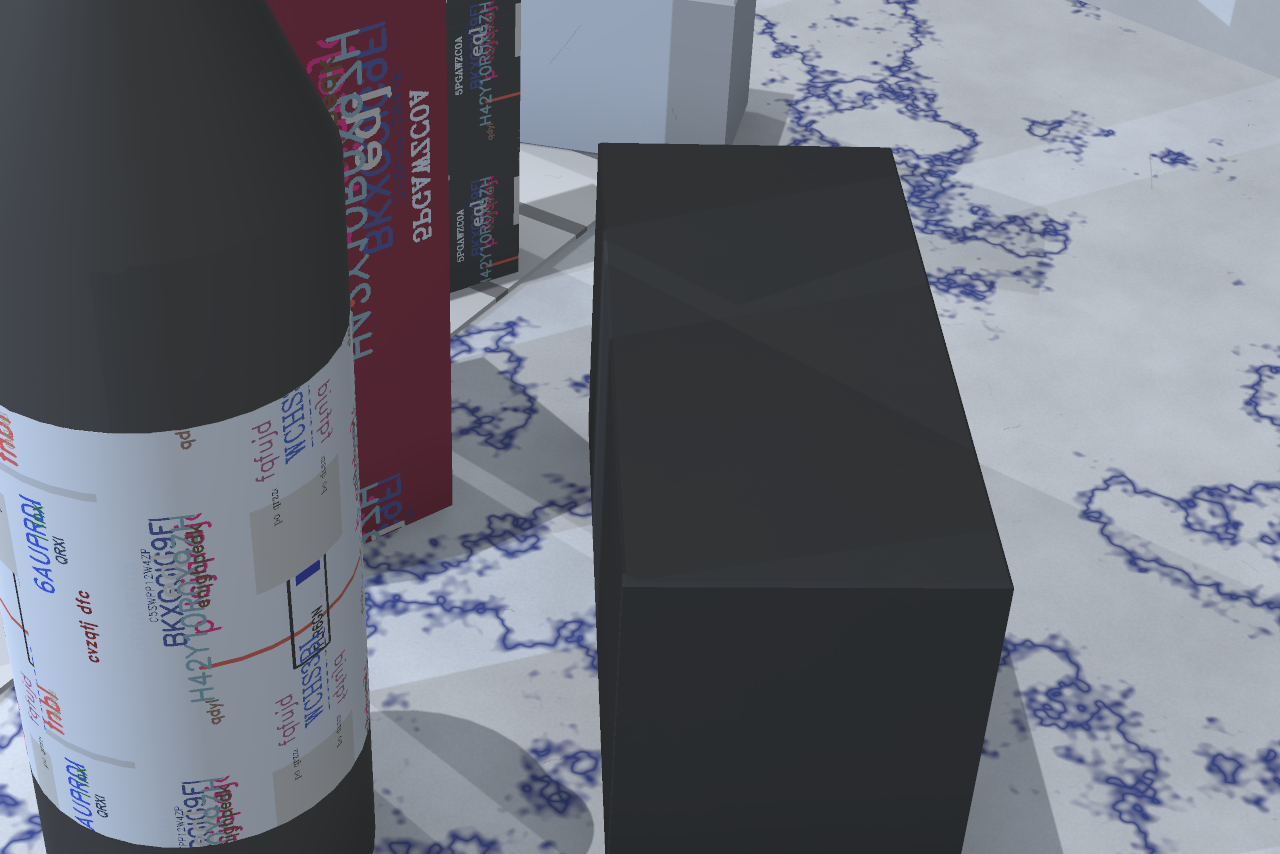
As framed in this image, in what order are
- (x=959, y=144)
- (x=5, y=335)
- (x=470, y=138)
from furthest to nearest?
(x=959, y=144), (x=470, y=138), (x=5, y=335)

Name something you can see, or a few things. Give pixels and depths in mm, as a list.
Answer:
- box (781, 512): 450 mm

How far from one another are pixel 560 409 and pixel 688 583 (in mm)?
217

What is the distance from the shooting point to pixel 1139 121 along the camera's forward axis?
2.644 feet

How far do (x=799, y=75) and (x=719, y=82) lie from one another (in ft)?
0.317

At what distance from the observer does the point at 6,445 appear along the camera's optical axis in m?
0.389

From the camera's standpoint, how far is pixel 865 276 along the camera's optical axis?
1.729ft

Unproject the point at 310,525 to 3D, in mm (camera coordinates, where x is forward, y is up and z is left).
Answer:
(413, -19, 65)

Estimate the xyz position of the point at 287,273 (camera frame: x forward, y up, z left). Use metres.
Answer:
(0.376, 0.027, 0.063)

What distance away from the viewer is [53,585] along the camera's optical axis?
0.405m

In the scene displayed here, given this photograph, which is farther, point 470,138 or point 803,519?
point 470,138

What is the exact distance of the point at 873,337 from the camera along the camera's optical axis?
19.89 inches

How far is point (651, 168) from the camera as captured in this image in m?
0.565

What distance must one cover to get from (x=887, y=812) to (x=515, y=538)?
0.521 ft

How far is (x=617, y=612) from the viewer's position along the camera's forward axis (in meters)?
0.451

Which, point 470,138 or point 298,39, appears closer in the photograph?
point 298,39

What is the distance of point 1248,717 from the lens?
54.7cm

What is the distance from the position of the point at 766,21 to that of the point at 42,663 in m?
0.517
